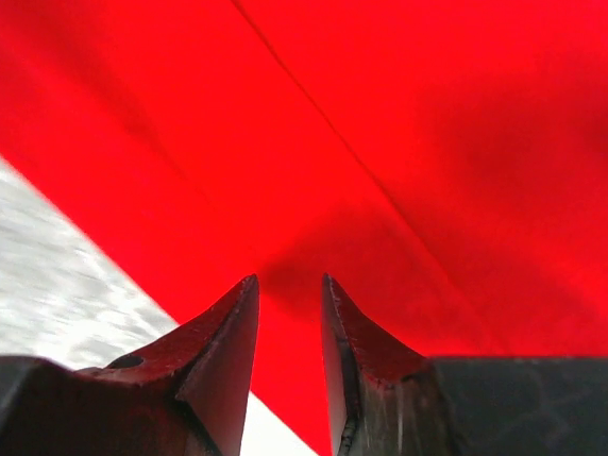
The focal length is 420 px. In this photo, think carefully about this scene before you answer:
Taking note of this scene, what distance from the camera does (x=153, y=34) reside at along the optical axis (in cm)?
13.0

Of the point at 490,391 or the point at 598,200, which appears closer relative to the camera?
the point at 490,391

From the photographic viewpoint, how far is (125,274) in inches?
7.06

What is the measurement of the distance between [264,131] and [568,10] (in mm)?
94

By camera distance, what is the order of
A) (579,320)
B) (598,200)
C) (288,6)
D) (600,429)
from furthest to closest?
(579,320) > (598,200) > (288,6) > (600,429)

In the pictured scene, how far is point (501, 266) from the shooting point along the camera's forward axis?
0.157 metres

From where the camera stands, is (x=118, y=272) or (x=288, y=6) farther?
(x=118, y=272)

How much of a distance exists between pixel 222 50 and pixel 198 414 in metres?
0.106

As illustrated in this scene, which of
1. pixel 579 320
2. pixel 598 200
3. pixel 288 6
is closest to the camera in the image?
pixel 288 6

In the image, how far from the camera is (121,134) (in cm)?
14.9

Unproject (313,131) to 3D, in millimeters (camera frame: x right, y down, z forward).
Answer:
(3, -32, 141)

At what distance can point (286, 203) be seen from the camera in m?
0.154

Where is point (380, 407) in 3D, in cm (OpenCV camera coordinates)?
(0.8, 2.0, 4.6)

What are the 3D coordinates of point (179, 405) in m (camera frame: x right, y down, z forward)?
(-0.018, 0.026, 0.060)

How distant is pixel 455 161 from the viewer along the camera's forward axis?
0.140 m

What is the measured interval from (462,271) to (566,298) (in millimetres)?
41

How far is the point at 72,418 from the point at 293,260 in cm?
12.9

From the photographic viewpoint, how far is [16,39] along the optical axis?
0.137 m

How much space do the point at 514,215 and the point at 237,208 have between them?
100 millimetres

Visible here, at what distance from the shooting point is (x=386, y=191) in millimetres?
149

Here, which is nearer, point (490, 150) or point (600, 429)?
point (600, 429)

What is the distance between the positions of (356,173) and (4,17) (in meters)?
0.125

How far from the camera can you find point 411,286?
0.542ft
